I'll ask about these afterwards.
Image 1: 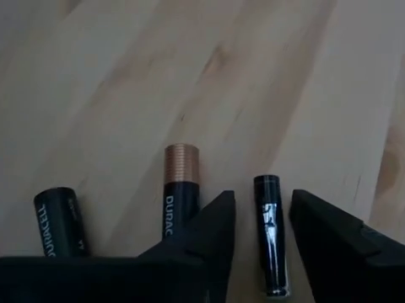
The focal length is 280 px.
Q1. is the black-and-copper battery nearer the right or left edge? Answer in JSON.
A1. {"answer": "right"}

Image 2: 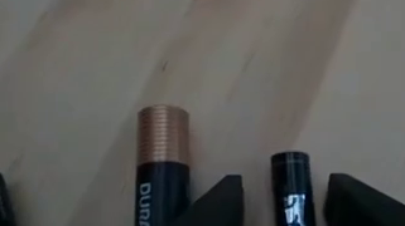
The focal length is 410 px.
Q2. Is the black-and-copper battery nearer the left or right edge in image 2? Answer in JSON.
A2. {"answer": "right"}

